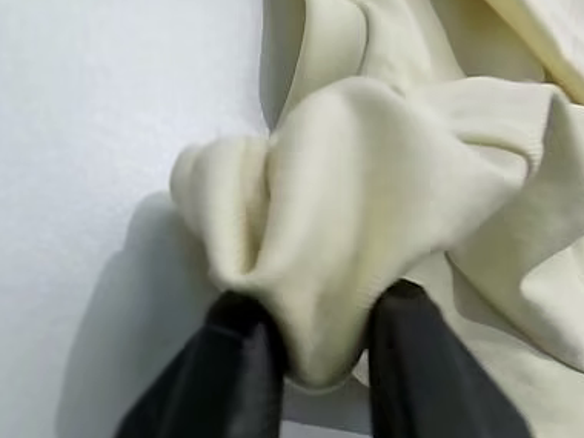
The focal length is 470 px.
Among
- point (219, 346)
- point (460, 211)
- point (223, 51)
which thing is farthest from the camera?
point (223, 51)

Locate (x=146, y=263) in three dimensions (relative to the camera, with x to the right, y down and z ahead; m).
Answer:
(-0.030, 0.009, 0.099)

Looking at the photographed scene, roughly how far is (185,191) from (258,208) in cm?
1.7

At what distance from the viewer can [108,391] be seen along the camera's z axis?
0.090 m

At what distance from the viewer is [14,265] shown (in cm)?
9.1

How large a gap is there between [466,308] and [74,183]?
0.104 metres

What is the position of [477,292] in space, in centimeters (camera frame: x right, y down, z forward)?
(5.4, 2.1, 13.1)

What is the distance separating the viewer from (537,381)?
0.131m

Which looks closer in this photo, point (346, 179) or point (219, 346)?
point (219, 346)

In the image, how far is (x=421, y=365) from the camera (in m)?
0.065

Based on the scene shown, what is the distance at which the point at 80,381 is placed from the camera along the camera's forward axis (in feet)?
0.292

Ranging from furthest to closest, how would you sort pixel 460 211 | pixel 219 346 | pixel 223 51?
1. pixel 223 51
2. pixel 460 211
3. pixel 219 346

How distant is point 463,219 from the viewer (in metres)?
0.090

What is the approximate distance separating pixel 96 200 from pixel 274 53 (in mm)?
62

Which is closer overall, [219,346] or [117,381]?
[219,346]

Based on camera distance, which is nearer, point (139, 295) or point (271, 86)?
point (139, 295)

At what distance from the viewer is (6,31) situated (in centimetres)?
10.2

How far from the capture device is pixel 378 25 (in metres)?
0.138

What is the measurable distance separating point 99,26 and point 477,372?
4.16 inches

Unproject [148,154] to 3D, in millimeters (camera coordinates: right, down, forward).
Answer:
(-31, -14, 107)

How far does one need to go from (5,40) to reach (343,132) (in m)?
0.070

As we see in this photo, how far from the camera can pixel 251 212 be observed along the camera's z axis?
0.303 feet
